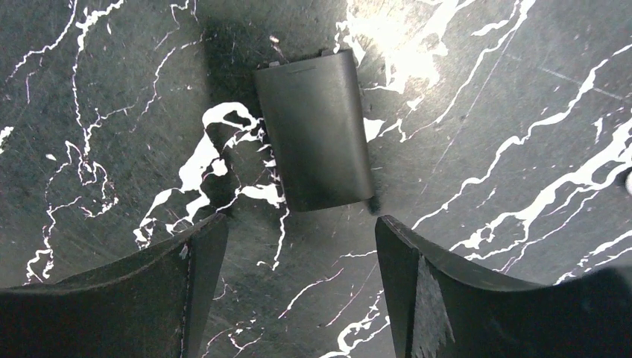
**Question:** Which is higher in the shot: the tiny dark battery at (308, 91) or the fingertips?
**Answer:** the tiny dark battery at (308, 91)

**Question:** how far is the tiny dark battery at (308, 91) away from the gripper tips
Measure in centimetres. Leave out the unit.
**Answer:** 5.8

